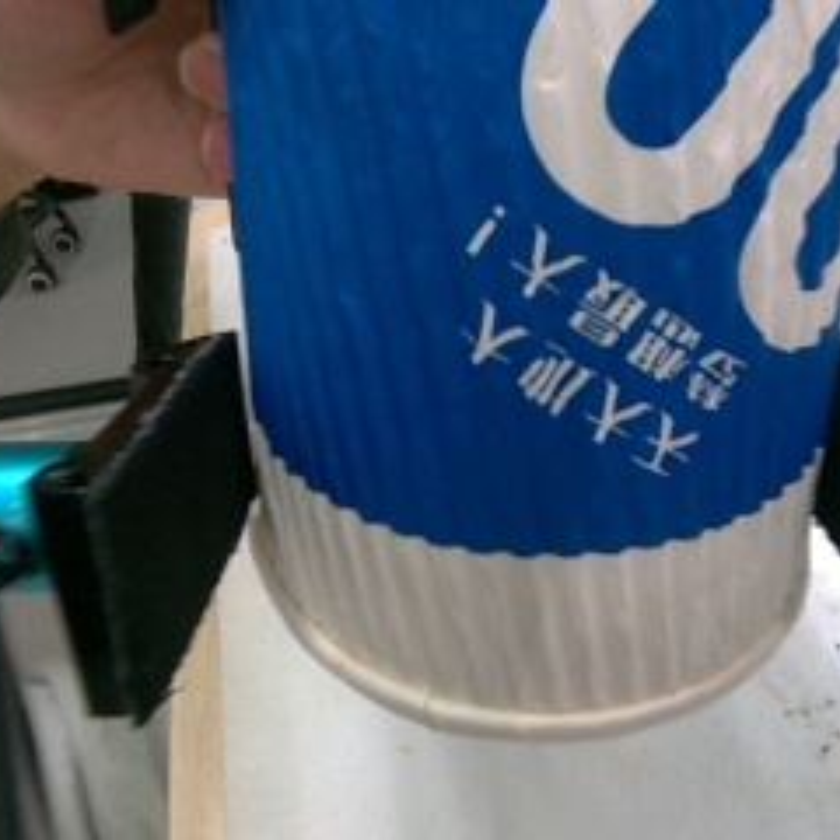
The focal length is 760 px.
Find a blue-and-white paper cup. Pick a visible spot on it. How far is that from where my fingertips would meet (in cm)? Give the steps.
Where the fingertips would meet: pixel (525, 463), depth ~ 11.2 cm
Blue-and-white paper cup: pixel (551, 180), depth ~ 6.9 cm
Forward = object depth - fingertip depth = 6.9 - 11.2 = -4.3 cm
Right of the fingertips ~ -0.1 cm
Down from the fingertips ~ -2.8 cm
Straight-line distance = sqrt(forward**2 + right**2 + down**2) = sqrt((-4.3)**2 + (-0.1)**2 + (-2.8)**2) = 5.1 cm
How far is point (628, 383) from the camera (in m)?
0.077
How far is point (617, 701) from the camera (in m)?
0.090
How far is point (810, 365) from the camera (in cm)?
8.6
